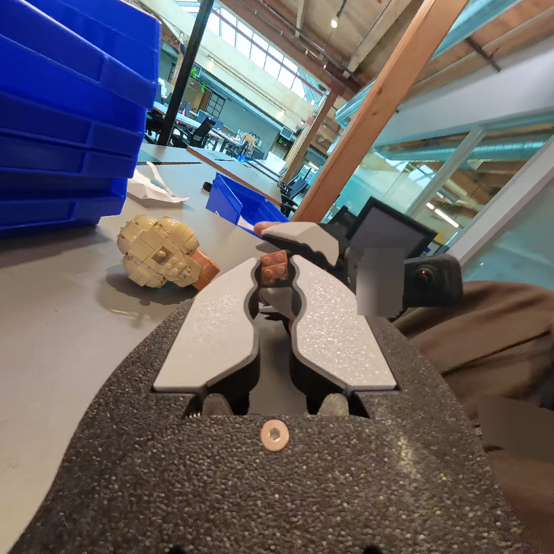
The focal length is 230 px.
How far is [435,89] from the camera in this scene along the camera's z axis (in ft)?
11.804

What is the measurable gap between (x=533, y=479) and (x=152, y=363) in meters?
0.254

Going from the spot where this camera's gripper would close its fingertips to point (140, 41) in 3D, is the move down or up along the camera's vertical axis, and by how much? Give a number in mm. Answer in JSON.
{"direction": "up", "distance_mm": 225}

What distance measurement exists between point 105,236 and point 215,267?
0.472ft

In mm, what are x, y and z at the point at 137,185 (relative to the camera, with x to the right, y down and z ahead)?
(-241, -158, 401)

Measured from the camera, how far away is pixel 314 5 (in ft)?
12.726

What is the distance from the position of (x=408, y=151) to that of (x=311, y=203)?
3.701 m

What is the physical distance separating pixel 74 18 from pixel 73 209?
0.188m

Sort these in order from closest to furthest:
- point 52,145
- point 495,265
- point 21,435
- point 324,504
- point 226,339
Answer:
point 324,504
point 226,339
point 21,435
point 52,145
point 495,265

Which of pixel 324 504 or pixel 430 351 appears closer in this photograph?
pixel 324 504

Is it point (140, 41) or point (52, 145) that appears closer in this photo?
point (52, 145)

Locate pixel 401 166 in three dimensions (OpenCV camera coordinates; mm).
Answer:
(2160, -1919, 4042)

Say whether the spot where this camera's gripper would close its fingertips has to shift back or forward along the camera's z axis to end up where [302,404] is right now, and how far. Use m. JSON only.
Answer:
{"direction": "forward", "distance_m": 0.096}

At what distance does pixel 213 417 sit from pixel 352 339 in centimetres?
4.7

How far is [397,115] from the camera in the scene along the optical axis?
14.128 ft

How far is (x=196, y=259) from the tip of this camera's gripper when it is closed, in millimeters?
169

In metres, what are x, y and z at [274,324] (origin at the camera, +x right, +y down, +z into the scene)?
(-0.003, 0.068, 0.330)

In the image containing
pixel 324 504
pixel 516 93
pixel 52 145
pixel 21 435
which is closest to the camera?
pixel 324 504

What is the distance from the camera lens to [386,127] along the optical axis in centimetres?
460.1

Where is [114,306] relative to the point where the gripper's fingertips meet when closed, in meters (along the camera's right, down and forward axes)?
(-0.151, 0.037, 0.074)

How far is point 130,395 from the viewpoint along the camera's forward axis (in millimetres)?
61

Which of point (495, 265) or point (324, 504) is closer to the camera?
point (324, 504)

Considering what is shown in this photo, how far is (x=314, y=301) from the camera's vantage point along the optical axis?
0.305ft

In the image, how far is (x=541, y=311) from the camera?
0.255m

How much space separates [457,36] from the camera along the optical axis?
2.005 meters

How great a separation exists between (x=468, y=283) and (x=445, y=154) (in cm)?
419.1

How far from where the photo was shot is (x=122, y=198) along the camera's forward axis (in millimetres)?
285
